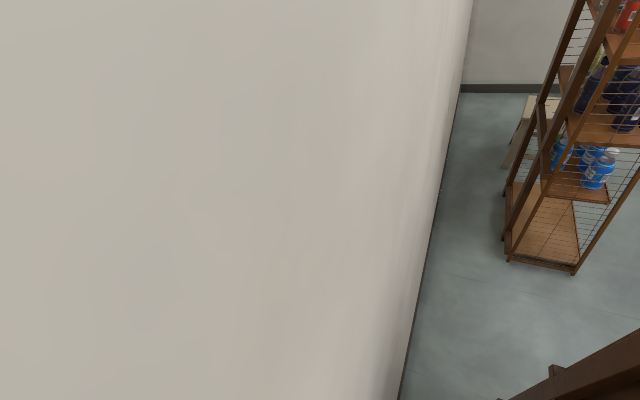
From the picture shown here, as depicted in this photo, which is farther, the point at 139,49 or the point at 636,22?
the point at 636,22

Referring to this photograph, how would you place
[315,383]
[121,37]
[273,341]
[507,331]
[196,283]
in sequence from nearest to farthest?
[121,37] → [196,283] → [273,341] → [315,383] → [507,331]

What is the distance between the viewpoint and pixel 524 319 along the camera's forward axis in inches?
59.43

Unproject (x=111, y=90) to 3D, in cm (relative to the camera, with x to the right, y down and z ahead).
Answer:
(-4.5, -2.3, 6.2)

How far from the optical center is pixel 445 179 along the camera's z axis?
2.237m

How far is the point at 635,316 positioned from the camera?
4.651 ft

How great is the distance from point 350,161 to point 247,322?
0.427 feet

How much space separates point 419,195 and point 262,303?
0.685 metres

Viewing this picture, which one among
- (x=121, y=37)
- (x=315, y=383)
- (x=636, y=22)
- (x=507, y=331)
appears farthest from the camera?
(x=507, y=331)

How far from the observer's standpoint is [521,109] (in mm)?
2578

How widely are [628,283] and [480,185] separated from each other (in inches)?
36.64

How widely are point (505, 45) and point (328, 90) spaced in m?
3.117

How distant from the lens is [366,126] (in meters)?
0.232

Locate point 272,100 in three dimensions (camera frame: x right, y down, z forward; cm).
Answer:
(-1.9, -3.9, 11.4)

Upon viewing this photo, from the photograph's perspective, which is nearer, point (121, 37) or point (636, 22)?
point (121, 37)

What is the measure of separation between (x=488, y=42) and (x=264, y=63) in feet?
10.336

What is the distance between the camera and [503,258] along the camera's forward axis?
1741 mm

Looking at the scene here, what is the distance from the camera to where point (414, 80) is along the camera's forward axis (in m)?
0.404

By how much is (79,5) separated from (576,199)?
1650 millimetres

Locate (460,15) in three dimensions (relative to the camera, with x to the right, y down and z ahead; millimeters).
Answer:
(550, -722, 1127)

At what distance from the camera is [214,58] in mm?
85

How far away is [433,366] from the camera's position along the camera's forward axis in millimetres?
1459

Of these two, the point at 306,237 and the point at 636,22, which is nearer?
the point at 306,237
